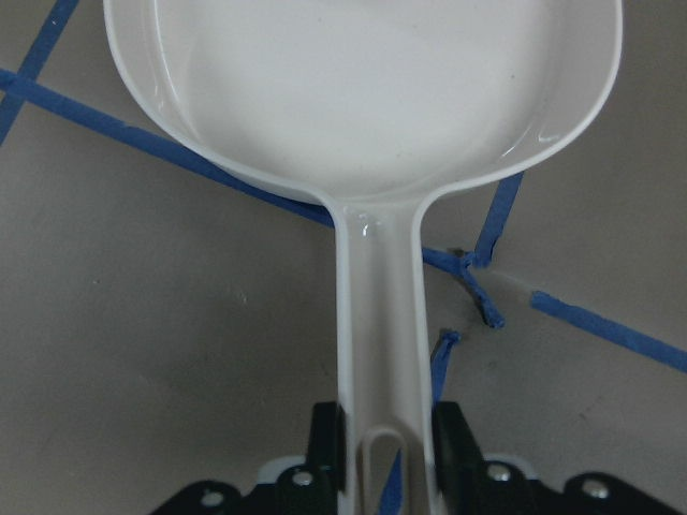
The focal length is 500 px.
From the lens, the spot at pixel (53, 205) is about 23.4cm away.
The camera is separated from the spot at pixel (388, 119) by 23.6cm.
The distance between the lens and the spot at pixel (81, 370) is 22.5cm.
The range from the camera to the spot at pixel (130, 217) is 23.6cm.
